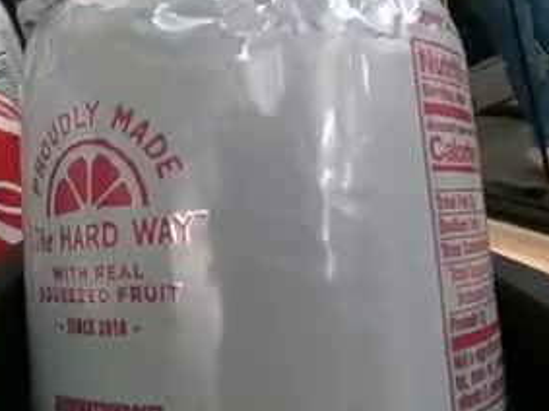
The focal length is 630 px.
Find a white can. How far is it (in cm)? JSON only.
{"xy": [258, 274], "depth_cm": 6.7}
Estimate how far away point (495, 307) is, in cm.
7.9
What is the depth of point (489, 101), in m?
3.757
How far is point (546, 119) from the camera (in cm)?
255.9
